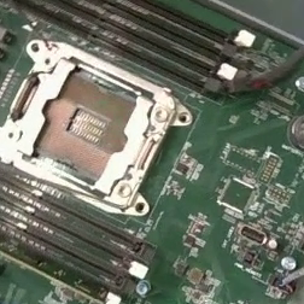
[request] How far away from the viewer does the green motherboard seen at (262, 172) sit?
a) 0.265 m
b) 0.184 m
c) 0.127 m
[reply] a)
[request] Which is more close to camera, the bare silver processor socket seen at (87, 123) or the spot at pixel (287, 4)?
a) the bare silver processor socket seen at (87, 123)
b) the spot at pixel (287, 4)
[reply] b)
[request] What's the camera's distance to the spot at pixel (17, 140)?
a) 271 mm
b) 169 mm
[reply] a)
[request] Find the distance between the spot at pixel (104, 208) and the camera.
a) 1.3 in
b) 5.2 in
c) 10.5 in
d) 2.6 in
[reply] c)
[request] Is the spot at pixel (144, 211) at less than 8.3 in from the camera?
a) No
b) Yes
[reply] a)
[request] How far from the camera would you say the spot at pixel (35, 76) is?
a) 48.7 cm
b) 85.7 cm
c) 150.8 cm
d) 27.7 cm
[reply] d)
